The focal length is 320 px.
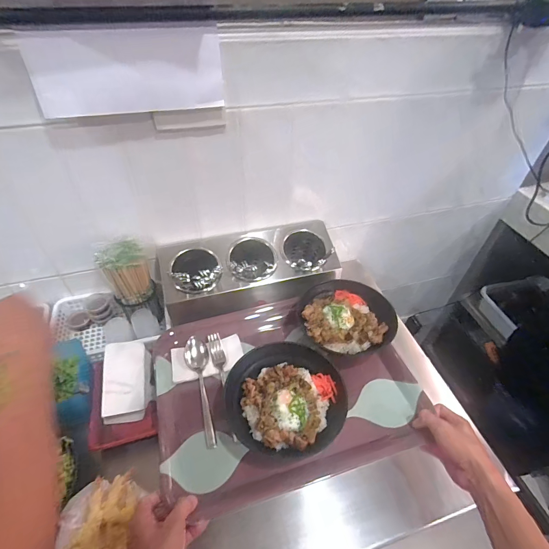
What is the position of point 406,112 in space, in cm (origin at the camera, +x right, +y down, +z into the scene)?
(28.9, -35.5, 71.1)

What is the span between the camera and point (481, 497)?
41.5cm

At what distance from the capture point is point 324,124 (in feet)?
2.157

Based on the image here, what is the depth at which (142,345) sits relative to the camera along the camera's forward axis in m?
0.641

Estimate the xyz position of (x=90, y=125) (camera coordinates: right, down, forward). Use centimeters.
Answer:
(-29.7, -24.1, 52.5)

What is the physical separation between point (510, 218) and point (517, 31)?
538 millimetres

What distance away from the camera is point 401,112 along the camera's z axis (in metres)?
0.710

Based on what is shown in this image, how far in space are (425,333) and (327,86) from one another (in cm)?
119.8

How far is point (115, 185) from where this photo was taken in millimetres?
612

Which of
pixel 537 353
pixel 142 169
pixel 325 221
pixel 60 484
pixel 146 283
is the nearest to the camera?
pixel 60 484

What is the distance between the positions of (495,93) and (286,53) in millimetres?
434

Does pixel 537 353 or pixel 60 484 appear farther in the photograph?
pixel 537 353

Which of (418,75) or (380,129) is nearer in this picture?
(418,75)

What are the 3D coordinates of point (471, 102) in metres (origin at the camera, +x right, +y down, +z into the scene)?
(0.416, -0.362, 0.683)

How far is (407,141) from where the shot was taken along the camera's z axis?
762mm

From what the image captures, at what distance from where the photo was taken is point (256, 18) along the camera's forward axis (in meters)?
0.504

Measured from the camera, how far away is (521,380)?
1.143 metres

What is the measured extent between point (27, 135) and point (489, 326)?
139.8cm

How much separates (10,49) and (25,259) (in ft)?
1.257

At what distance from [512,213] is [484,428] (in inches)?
35.48

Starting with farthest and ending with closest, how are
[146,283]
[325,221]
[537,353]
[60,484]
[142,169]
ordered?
[537,353] > [325,221] > [146,283] > [142,169] > [60,484]

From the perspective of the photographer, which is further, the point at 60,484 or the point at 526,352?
the point at 526,352

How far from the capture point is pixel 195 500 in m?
0.433
